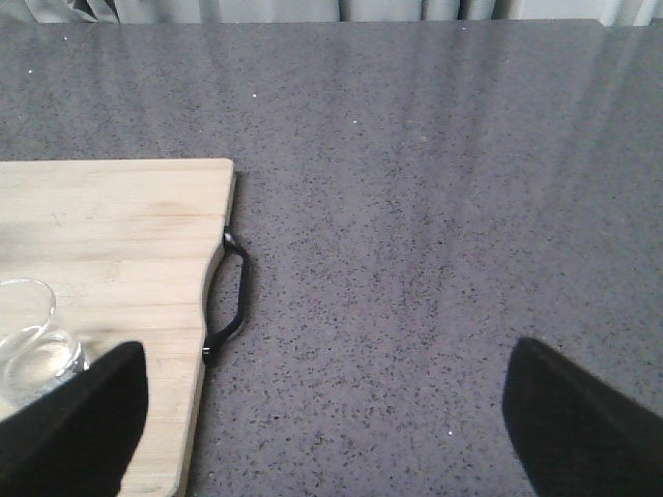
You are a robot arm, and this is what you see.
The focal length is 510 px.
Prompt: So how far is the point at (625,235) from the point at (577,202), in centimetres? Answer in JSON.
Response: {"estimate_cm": 4.6}

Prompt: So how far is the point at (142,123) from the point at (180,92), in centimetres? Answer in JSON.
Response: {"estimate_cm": 6.7}

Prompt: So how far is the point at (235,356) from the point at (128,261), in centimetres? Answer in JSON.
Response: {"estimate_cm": 10.6}

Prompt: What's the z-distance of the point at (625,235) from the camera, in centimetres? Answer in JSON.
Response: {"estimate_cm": 40.0}

